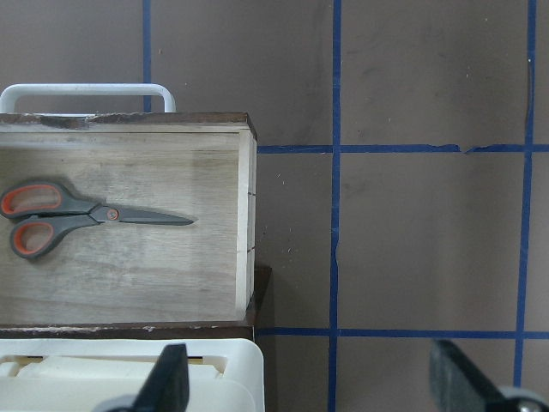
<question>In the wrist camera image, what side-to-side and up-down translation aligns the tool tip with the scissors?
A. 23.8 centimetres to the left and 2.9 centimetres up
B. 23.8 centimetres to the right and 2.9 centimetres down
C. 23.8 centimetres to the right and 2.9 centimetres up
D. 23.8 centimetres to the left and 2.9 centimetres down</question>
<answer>A.</answer>
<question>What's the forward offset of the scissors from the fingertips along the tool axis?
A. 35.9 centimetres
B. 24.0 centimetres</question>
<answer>B.</answer>
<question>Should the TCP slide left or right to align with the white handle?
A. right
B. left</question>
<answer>B.</answer>
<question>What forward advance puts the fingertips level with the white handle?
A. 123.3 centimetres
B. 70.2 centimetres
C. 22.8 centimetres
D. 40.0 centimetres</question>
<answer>C.</answer>
